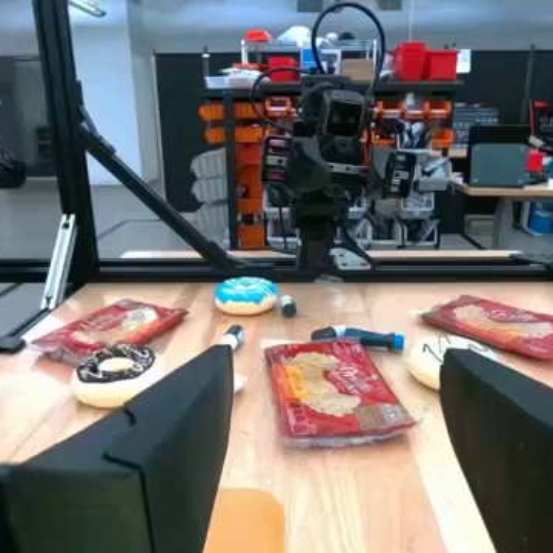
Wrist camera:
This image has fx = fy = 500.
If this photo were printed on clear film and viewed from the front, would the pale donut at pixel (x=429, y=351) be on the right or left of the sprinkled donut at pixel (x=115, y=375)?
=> right
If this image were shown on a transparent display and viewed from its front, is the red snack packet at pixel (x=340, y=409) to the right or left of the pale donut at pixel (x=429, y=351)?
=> left
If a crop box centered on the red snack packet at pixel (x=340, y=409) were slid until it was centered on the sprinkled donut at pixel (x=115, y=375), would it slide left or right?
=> left
